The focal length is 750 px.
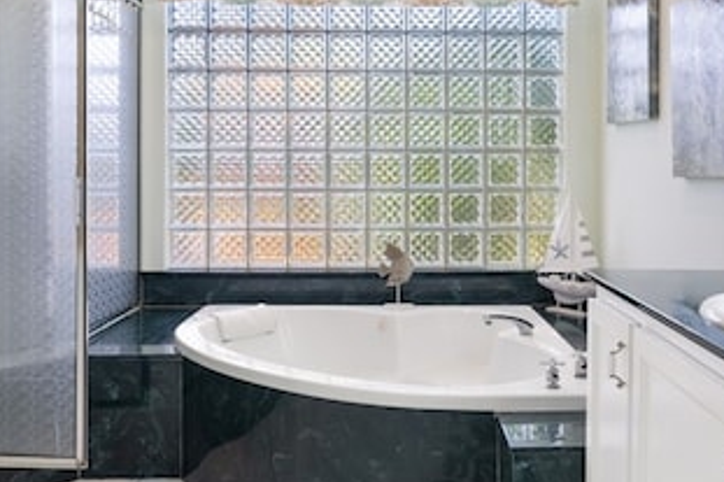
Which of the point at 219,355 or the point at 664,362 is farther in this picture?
the point at 219,355

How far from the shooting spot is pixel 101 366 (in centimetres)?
281

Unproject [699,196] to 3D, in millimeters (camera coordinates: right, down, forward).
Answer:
(1055, -138, 2246)

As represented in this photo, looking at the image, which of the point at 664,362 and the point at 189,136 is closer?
the point at 664,362

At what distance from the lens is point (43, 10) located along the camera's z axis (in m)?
2.54

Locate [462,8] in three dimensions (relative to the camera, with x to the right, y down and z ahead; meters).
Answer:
(0.46, -1.06, 3.29)

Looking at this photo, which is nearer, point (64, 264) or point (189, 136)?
point (64, 264)

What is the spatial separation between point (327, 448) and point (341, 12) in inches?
78.0

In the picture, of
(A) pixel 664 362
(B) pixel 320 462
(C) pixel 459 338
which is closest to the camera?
(A) pixel 664 362

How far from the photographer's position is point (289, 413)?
2.28 metres

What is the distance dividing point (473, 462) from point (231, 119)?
1.97 meters

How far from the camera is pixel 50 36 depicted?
8.36 feet

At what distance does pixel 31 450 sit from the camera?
266cm

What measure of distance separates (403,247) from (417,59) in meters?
0.86

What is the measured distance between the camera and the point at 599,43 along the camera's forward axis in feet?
10.7

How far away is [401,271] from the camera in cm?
319

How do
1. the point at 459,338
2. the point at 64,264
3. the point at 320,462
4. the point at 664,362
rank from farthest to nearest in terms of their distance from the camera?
1. the point at 459,338
2. the point at 64,264
3. the point at 320,462
4. the point at 664,362

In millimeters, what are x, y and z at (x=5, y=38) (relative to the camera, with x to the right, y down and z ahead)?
(-1185, -686, 2556)

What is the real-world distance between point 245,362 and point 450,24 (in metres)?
1.79

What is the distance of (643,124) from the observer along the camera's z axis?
2745 millimetres

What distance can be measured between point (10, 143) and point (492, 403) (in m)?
1.80

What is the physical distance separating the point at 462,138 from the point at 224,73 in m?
1.12

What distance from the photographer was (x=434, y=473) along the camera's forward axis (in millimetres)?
2091
